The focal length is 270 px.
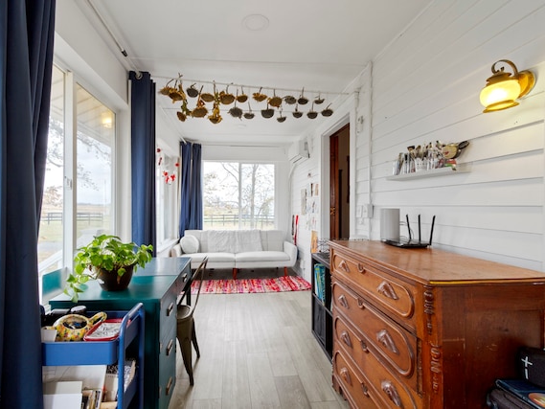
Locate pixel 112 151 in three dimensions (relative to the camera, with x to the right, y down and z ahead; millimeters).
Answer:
(-1522, -500, 2500)

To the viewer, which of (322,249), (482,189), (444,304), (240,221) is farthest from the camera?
(240,221)

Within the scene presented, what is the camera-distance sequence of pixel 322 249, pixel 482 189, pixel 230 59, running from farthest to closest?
pixel 322 249 → pixel 230 59 → pixel 482 189

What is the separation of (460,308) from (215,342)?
2.20 metres

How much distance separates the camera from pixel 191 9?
5.82 feet

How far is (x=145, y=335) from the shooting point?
1.34m

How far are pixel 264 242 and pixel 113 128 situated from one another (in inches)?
138

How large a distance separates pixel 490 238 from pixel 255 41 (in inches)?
80.8

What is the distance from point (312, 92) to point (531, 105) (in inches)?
82.2

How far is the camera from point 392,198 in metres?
2.23

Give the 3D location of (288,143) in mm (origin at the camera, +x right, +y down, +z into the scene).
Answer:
(332, -1295, 5727)

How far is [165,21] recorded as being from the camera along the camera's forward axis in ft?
6.19

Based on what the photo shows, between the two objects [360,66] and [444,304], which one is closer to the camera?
[444,304]

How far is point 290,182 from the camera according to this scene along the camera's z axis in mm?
5815

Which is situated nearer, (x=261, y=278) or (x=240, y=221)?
(x=261, y=278)

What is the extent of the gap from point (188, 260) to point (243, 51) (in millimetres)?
1802

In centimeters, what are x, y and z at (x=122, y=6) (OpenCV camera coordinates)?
(-99, -130, 173)

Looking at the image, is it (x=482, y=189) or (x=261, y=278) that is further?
(x=261, y=278)

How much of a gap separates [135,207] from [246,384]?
1836mm

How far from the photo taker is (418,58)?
1.93 meters

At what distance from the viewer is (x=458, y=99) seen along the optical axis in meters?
1.59

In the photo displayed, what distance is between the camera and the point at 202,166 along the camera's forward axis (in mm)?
5602

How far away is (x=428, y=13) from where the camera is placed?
1.81 meters
